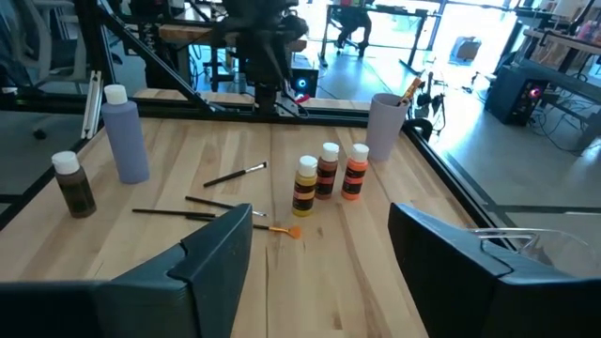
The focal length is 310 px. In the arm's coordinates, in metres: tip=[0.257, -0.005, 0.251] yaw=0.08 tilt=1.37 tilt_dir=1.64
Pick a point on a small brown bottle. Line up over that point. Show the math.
Small brown bottle: pixel (73, 186)
Going straight down, the gripper lands: below the image
Gap right in the image: about -0.313 m
Gap up in the image: about 0.256 m
Image right, in the arm's axes = (cos(yaw), sin(yaw)) = (cos(0.08), sin(0.08)) = (0.997, 0.080)
Image up, in the arm's axes = (-sin(yaw), cos(yaw)) = (-0.080, 0.997)
Move = gap right * image right + gap up * image up = -0.313 * (0.997, 0.080) + 0.256 * (-0.080, 0.997) = (-0.333, 0.230) m
New position = tip + move = (0.257, -0.005) + (-0.333, 0.230) = (-0.076, 0.225) m
Length of the move = sqrt((-0.333)^2 + 0.230^2) = 0.405 m
Already lined up (within 0.02 m)? 0.405 >= 0.02, so no
